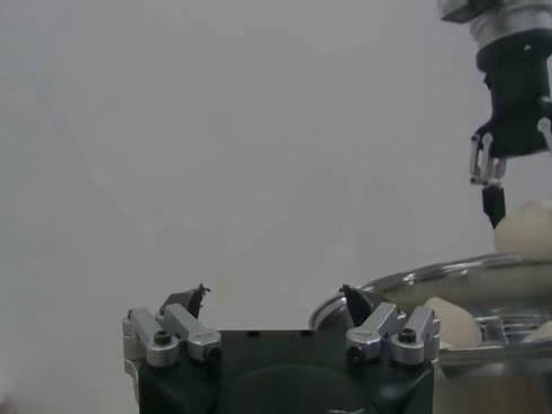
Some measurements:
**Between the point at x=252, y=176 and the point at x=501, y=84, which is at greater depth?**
point at x=252, y=176

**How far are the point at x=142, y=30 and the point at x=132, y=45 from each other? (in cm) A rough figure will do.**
3

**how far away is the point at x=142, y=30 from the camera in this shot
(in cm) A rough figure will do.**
62

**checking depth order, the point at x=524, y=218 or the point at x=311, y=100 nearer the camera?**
point at x=524, y=218

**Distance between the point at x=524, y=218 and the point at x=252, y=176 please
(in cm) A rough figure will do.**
39

